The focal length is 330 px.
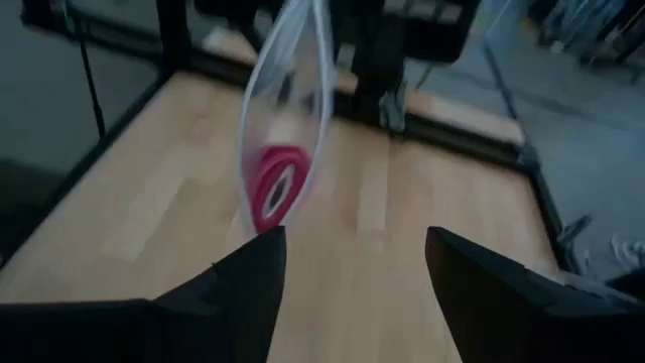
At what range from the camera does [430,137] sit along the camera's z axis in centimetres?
64.8

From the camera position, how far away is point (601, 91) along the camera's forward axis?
3173 millimetres

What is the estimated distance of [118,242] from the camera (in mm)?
389

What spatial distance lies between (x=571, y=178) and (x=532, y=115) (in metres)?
0.650

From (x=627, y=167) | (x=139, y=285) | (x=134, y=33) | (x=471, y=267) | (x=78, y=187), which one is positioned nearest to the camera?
(x=471, y=267)

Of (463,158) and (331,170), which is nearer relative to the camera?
(331,170)

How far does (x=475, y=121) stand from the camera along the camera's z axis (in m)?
0.734

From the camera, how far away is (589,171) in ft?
7.387

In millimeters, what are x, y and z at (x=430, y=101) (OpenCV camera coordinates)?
(240, -186, 746)

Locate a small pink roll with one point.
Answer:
[274, 189]

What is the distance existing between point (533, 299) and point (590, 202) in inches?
101.15

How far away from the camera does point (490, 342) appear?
7.1cm

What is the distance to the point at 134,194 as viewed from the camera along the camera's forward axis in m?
0.434

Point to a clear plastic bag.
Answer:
(287, 112)

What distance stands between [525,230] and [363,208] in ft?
0.974

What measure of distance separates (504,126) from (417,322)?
0.544 metres

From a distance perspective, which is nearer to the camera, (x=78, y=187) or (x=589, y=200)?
(x=78, y=187)

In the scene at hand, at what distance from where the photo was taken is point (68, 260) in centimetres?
36.3

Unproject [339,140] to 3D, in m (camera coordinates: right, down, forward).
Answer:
(0.025, -0.077, 0.597)
